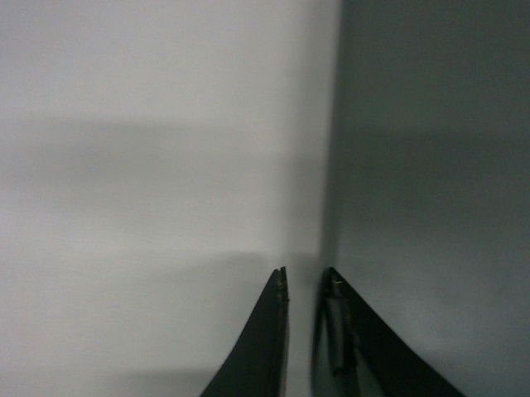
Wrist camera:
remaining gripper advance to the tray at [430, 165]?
about 24 millimeters

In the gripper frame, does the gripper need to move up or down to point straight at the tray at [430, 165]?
up

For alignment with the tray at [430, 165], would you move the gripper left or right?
right

